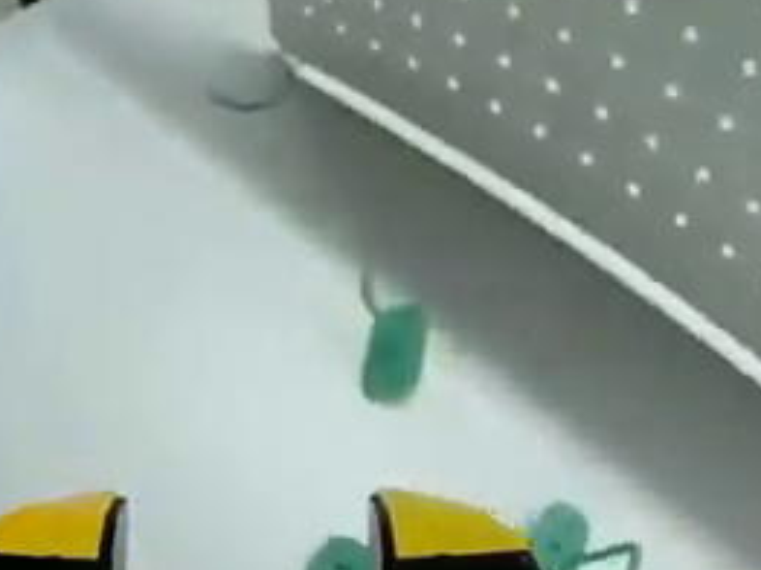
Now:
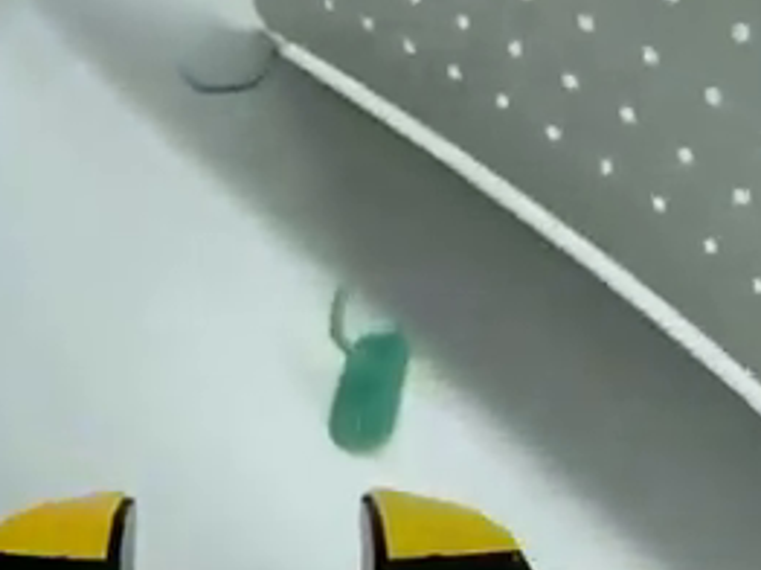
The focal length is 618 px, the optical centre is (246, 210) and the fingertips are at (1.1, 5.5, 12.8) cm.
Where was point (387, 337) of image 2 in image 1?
[408, 308]
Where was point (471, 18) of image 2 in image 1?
[467, 36]
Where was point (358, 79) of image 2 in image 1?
[371, 97]
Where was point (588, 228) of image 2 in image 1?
[578, 216]
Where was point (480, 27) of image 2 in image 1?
[474, 44]
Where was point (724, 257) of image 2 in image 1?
[696, 231]
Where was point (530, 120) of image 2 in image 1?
[520, 121]
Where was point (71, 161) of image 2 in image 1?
[109, 173]
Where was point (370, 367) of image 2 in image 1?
[394, 334]
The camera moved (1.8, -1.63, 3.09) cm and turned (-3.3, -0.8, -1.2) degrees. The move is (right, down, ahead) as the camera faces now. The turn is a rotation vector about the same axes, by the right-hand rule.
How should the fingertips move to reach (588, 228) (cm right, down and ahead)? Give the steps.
Same point in image 1: (578, 216)
Lens distortion: significant, but it mostly cancels in the depth
Corrected for the turn = (578, 216) rotated by (3.3, 0.8, 1.2) degrees = (590, 187)
Shift in y = 187 - 228 = -41 px
Pixels from centre = 187 - 210 = -23 px
Depth = (focal length * move down - pixels from centre * move ahead) / shift = (618 * (-1.63) - (-23) * 3.09) / (-41) = (-1007.34 - (-71.07)) / (-41) = -936.27 / (-41) = 22.8 cm
Right of the camera: about 14.1 cm
Down from the camera: about 0.7 cm
Offset = (right, down, depth) - fingertips = (14.1, 0.7, 22.8) - (1.1, 5.5, 12.8) = (13.0, -4.8, 10.0) cm
Would closing now pinch that exact spot? no
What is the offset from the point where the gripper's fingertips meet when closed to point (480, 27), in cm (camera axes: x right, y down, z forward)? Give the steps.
Same point in image 1: (474, 44)
Lens distortion: significant, but it mostly cancels in the depth
Corrected for the turn = (474, 44) rotated by (3.3, 0.8, 1.2) degrees = (492, 9)
Shift in y = 9 - 27 = -18 px
Pixels from centre = 9 - 210 = -201 px
Depth = (focal length * move down - pixels from centre * move ahead) / shift = (618 * (-1.63) - (-201) * 3.09) / (-18) = (-1007.34 - (-621.09)) / (-18) = -386.25 / (-18) = 21.5 cm
Right of the camera: about 8.9 cm
Down from the camera: about -7.0 cm
Offset = (right, down, depth) - fingertips = (8.9, -7.0, 21.5) - (1.1, 5.5, 12.8) = (7.8, -12.5, 8.7) cm
Would closing now pinch that exact spot? no
